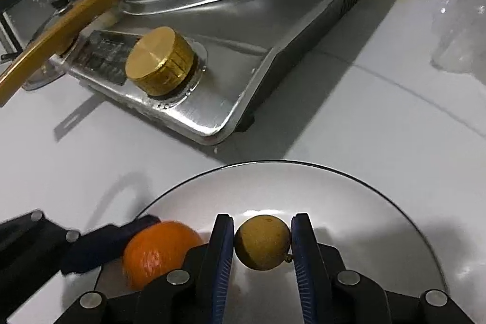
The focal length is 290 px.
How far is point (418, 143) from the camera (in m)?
0.184
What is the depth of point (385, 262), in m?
0.121
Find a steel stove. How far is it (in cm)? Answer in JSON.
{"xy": [228, 73], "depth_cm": 15.4}
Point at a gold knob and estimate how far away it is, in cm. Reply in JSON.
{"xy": [161, 68], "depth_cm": 14.2}
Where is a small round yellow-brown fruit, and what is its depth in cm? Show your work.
Position in the image: (263, 241)
Opposite edges: (262, 214), (262, 271)
Span in pixels = 271 - 214 = 57 px
Actual span ≈ 2.4 cm
Depth = focal length · actual span / span in pixels = 290 · 2.4 / 57 = 12.2 cm
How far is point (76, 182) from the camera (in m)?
0.230
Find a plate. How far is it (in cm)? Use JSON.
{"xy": [360, 215], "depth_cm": 13.7}
